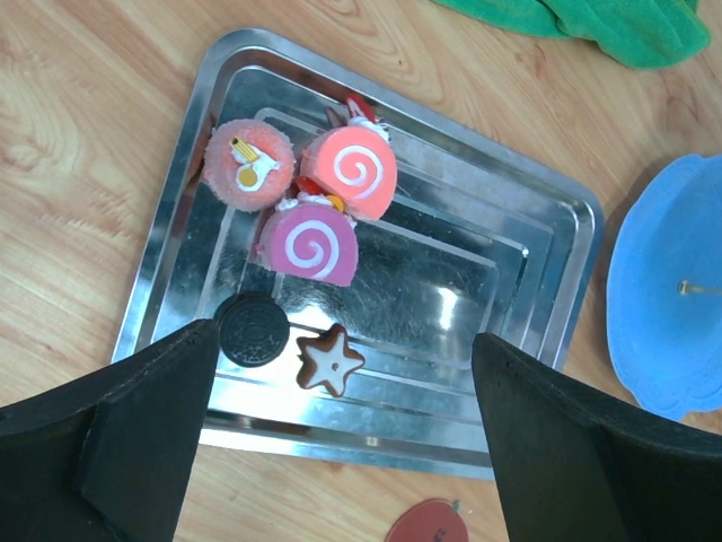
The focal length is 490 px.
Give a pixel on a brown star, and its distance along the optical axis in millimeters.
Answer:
[329, 359], 335 millimeters

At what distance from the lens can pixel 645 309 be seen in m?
0.472

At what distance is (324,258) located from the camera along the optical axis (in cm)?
29.9

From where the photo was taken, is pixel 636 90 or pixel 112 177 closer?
pixel 112 177

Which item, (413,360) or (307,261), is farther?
(413,360)

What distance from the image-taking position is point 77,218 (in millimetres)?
275

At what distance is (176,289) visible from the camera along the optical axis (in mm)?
301

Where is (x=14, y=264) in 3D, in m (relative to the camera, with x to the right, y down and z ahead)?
(-0.195, -0.003, 0.264)

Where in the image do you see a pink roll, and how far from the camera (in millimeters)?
[350, 169], 299 millimeters

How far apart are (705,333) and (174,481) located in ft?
1.863

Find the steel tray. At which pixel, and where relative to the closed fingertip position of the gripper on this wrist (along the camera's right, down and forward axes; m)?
(536,226), offset (0.151, -0.057, 0.261)

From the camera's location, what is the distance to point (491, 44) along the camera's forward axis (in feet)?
1.225

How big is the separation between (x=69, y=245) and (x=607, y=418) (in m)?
0.288

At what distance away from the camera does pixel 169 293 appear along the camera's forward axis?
0.299 metres

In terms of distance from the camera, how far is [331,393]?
34.2 cm

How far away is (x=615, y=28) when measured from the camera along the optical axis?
0.388 metres

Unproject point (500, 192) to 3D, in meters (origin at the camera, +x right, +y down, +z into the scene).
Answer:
(0.110, -0.062, 0.391)

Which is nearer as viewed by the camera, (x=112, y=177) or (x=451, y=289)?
(x=112, y=177)

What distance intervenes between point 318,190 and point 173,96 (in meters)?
0.103

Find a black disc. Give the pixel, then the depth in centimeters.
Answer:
[252,330], 31.0 centimeters

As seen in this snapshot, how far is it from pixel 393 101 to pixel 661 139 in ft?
0.936

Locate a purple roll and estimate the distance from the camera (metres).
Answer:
[310,242], 0.295 metres
